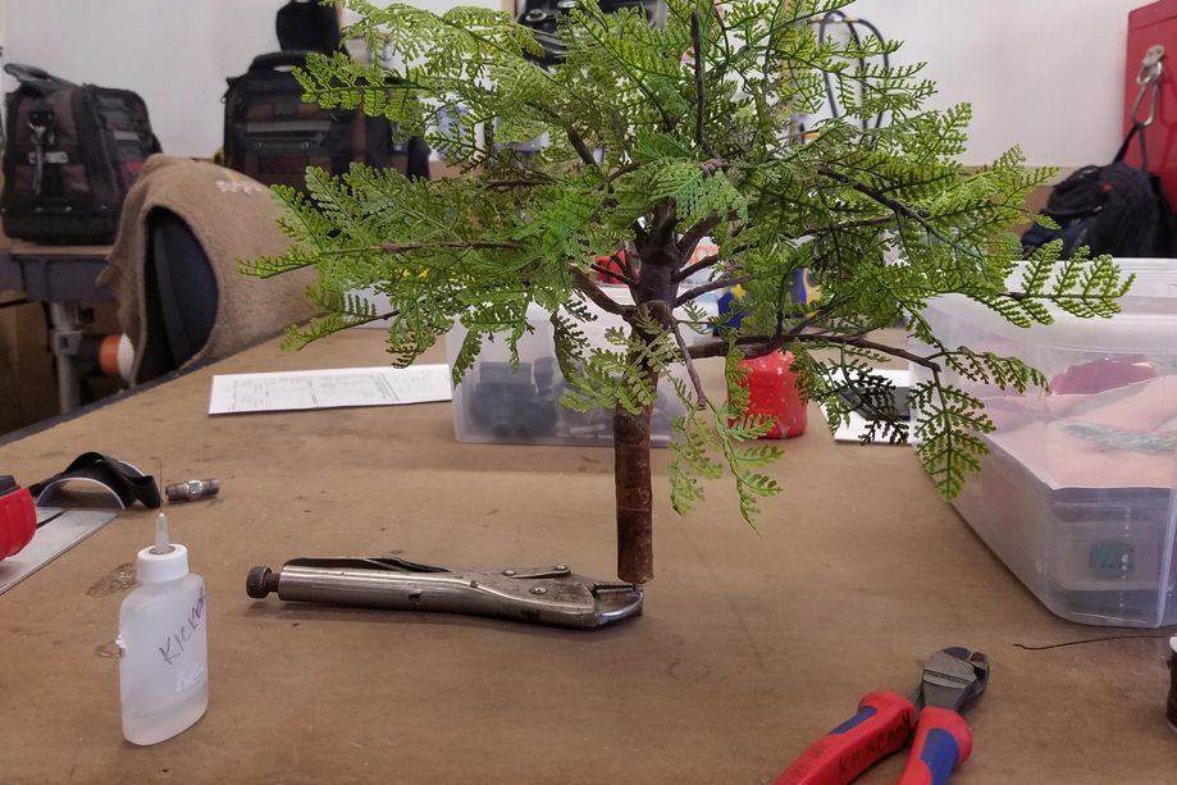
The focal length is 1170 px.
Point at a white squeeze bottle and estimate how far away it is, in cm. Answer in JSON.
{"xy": [163, 644], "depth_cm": 59.9}
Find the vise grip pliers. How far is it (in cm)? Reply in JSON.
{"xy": [451, 589], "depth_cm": 68.5}
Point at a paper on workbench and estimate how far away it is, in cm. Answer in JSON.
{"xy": [331, 389], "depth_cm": 107.7}
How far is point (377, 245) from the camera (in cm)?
60.8
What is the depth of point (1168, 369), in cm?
68.4
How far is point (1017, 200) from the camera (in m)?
0.611
